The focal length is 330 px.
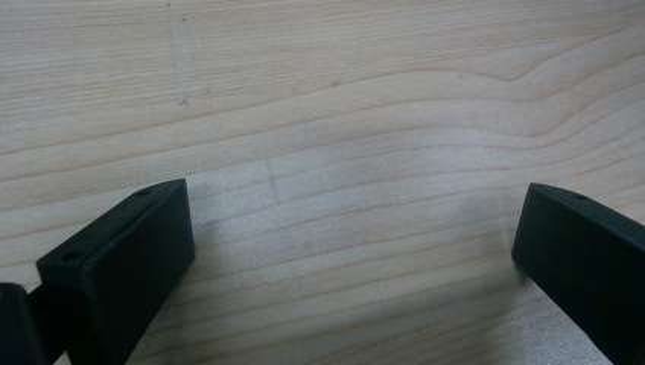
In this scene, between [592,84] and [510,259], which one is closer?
[510,259]

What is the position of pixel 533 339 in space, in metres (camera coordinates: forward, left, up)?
(0.090, -0.058, -0.043)

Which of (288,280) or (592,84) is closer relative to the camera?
(288,280)

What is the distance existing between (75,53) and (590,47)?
8.14 inches

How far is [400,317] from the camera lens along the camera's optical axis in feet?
0.303

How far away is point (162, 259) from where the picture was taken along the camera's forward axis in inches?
2.85

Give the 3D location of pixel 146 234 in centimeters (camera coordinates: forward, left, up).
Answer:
(6.7, 3.6, -1.1)

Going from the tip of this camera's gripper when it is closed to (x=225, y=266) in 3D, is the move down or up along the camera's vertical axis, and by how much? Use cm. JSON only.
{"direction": "down", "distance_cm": 1.8}

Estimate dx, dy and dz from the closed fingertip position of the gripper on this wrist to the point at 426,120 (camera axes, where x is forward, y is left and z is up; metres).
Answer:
(0.005, -0.028, 0.030)

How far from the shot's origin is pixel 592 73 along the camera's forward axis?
127 millimetres

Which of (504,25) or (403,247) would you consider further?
(504,25)

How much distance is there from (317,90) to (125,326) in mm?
94

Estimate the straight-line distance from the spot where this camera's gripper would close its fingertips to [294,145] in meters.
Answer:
0.028

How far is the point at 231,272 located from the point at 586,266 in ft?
0.285

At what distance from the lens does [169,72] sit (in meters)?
0.127

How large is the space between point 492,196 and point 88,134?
140 millimetres

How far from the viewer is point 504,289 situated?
95 millimetres

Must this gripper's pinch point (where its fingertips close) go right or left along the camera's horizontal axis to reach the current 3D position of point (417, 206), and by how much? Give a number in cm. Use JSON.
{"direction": "right", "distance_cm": 2.1}

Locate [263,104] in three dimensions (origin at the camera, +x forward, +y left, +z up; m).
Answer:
(0.121, 0.022, 0.029)

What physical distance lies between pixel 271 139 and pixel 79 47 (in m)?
0.090

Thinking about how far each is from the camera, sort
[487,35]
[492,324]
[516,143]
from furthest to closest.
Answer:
1. [487,35]
2. [516,143]
3. [492,324]

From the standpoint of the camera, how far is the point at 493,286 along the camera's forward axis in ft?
0.314

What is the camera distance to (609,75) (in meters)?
0.127

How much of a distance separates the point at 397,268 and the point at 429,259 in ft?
0.034

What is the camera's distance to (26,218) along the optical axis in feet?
0.340

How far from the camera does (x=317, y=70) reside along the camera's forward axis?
12.7cm

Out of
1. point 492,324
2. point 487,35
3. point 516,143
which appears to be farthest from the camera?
point 487,35
